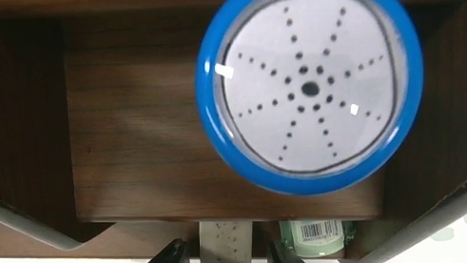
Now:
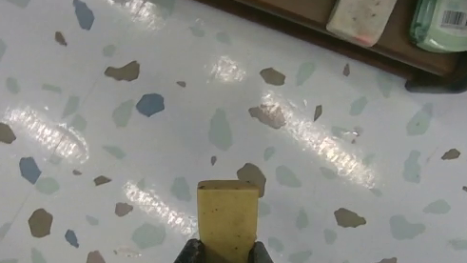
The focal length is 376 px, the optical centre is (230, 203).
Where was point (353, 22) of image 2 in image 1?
[219, 262]
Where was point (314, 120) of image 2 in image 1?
out of view
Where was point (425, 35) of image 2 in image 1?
[295, 250]
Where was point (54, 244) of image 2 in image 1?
out of view
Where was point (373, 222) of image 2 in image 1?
out of view
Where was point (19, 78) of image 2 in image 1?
out of view
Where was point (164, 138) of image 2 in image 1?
out of view
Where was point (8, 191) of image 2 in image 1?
out of view
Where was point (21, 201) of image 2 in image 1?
out of view
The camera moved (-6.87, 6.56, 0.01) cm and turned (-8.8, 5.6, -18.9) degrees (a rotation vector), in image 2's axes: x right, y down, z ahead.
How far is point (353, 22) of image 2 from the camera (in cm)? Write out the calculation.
In image 1: (219, 262)
Lens distortion: small
Corrected for the turn = (219, 262) rotated by (8.8, -5.6, 18.9) degrees = (174, 192)
Shift in x = 174 - 353 = -179 px
Pixels from centre = 174 - 230 = -56 px
Depth = (focal length · move right - pixels from centre · move ahead) / shift = (376 · (-6.87) - (-56) · 0.01) / (-179) = (-2583.12 - (-0.56)) / (-179) = -2582.56 / (-179) = 14.4 cm
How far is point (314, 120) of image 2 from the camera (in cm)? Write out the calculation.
In image 1: out of view, so can't triangulate
Depth ≈ 20.8 cm
